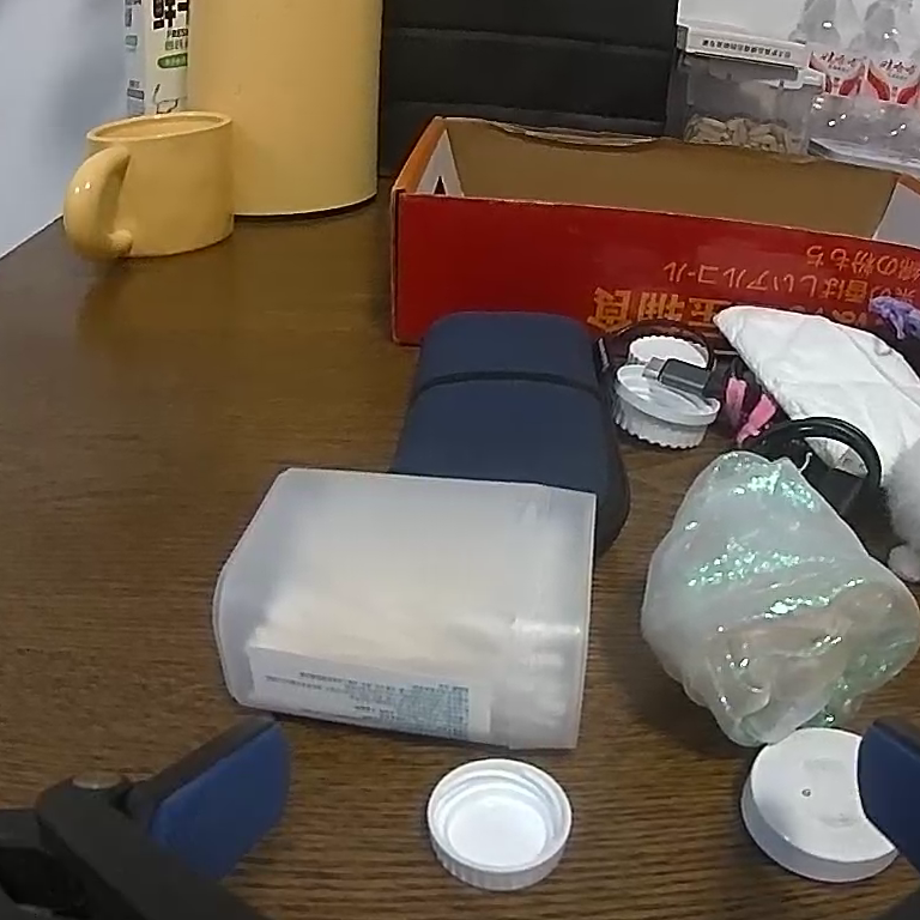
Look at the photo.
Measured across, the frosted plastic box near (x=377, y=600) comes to 8.3 cm.
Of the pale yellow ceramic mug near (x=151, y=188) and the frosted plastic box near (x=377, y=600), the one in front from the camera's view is the frosted plastic box.
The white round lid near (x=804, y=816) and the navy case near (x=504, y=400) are 16.6 cm apart.
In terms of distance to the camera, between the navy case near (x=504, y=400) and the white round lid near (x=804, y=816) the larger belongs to the navy case.
